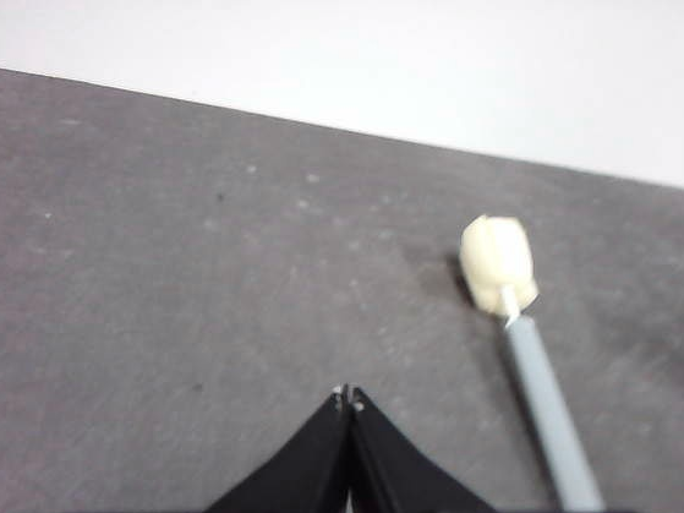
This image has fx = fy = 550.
### What is the depth gap between the gripper fingertips and the cup brush at pixel (523, 338), along the approach direction only?
22.5 centimetres.

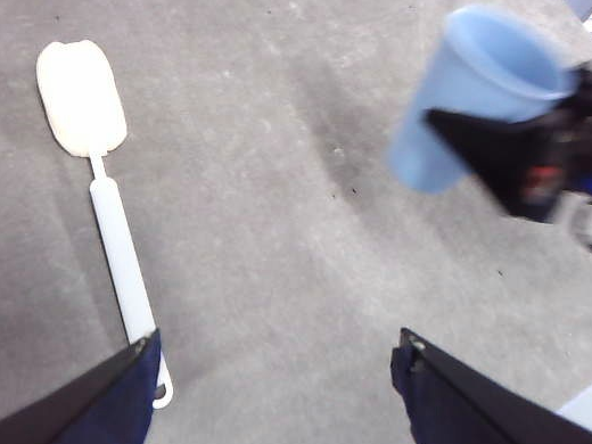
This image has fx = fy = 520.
### What is the depth gap between the gripper fingertips and the brush at pixel (116, 255), along the approach direction only?
21.6 centimetres.

